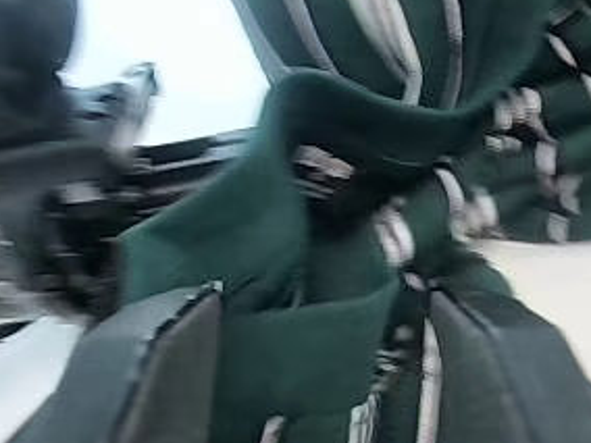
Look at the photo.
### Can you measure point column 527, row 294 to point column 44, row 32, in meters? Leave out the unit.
0.146

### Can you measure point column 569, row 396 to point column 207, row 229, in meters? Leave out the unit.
0.077

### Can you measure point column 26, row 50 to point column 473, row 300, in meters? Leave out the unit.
0.140

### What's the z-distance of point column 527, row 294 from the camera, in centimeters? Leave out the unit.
16.6

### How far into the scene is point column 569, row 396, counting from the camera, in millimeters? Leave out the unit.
64

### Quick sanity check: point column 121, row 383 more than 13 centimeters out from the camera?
no

